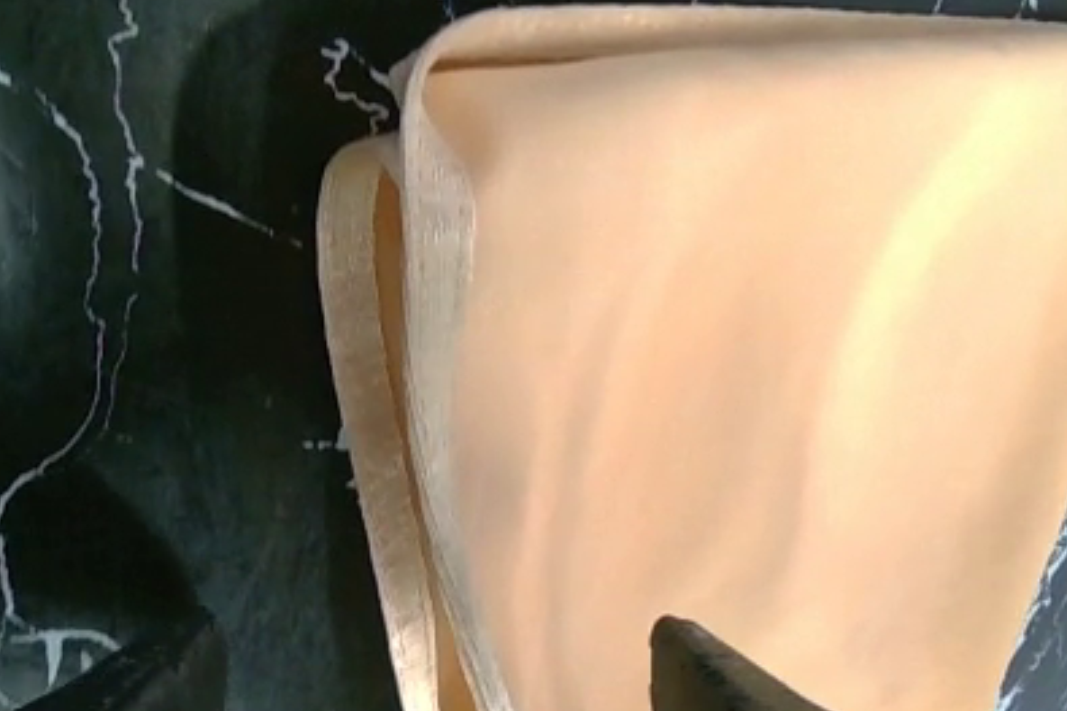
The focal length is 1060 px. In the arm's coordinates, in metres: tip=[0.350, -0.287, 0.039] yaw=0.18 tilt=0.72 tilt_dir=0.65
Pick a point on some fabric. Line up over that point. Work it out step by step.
Fabric: pixel (727, 314)
Going straight down, the gripper lands at: (419, 618)
Gap right in the picture ~ 0.074 m
Gap up in the picture ~ 0.026 m
Picture right, in the arm's axes = (cos(yaw), sin(yaw)) = (cos(0.18), sin(0.18)) = (0.984, 0.179)
Picture up, in the arm's axes = (-sin(yaw), cos(yaw)) = (-0.179, 0.984)
Move = gap right * picture right + gap up * picture up = 0.074 * (0.984, 0.179) + 0.026 * (-0.179, 0.984) = (0.068, 0.039) m
Goal = tip + move = (0.350, -0.287) + (0.068, 0.039) = (0.418, -0.248) m
Distance to move = sqrt(0.068**2 + 0.039**2) = 0.078 m
Lined up before the move (within 0.02 m)? 0.078 >= 0.02, so no
